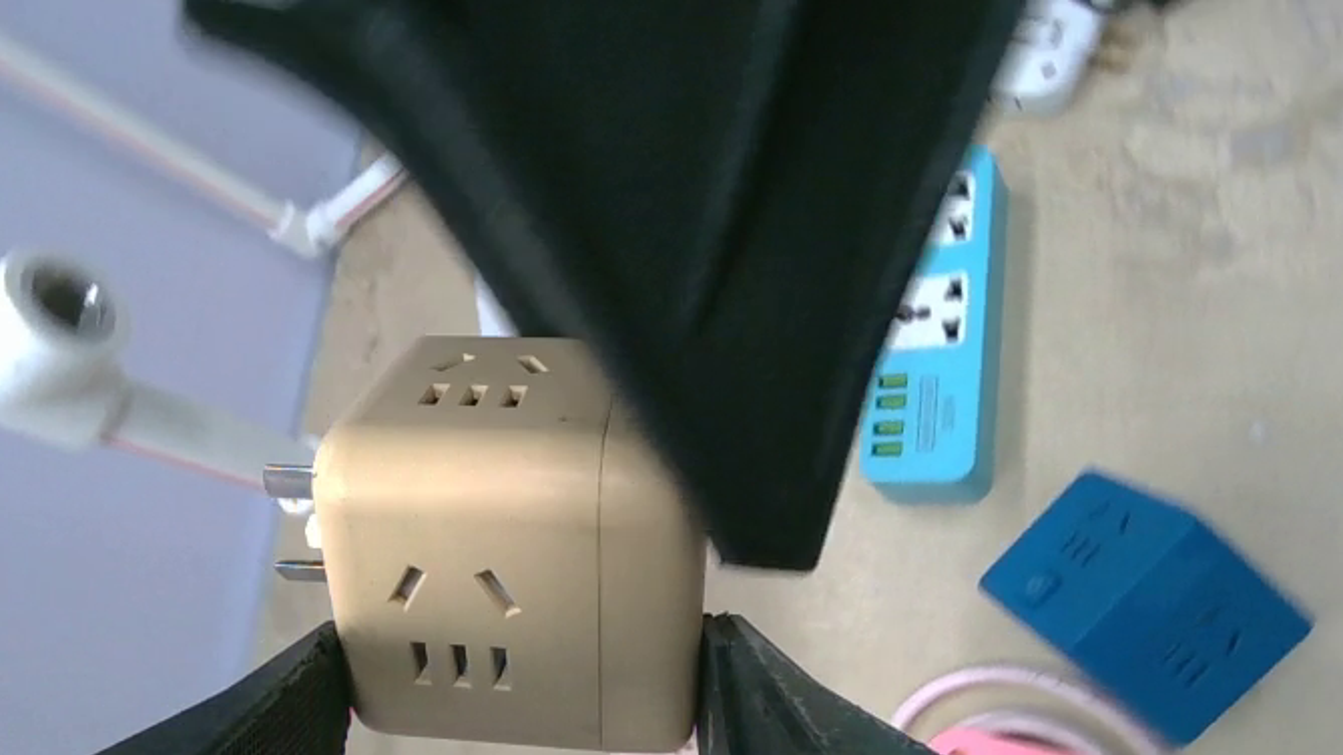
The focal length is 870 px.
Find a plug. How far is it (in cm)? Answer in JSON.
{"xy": [514, 543], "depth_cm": 12.1}
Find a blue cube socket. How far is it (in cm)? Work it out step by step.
Position in the image: (1123, 581)
Endpoints: (1086, 673), (1209, 530)
Size in the image = sqrt((1209 - 1086)^2 + (673 - 530)^2) = 189 px
Real size: about 5.6 cm
Depth = focal length * real size / size in the image = 870 * 5.6 / 189 = 25.8 cm
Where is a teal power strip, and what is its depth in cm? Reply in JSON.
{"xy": [928, 426], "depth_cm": 36.3}
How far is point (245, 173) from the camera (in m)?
0.709
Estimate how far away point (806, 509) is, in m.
0.107
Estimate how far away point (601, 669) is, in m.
0.128
